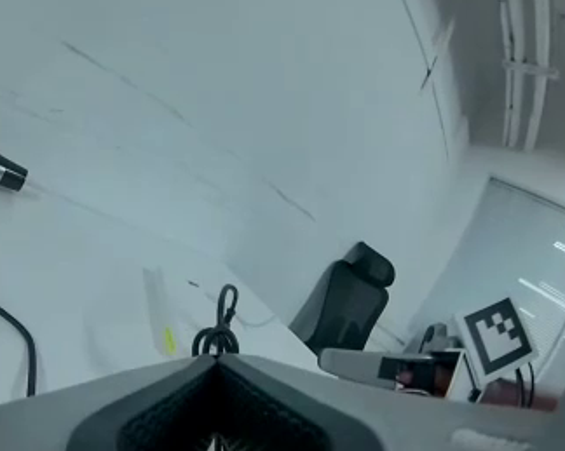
Camera-to-surface at [389, 33] range?
Answer: 103.0 cm
What's the z-distance of the surface at [91, 173] from the camera?
Answer: 48.7 cm
Please compare the surface at [363, 9] and the surface at [442, 216] and say which is nearer to the camera.
Answer: The surface at [363, 9]
Going by depth from the camera, is the surface at [201, 13] the nearer one relative to the surface at [264, 115]?
Answer: Yes
Estimate depth: the surface at [391, 340].
Answer: 225.3 cm
what is distance between the surface at [391, 340] and the surface at [201, 13]
Answer: 260.0 cm
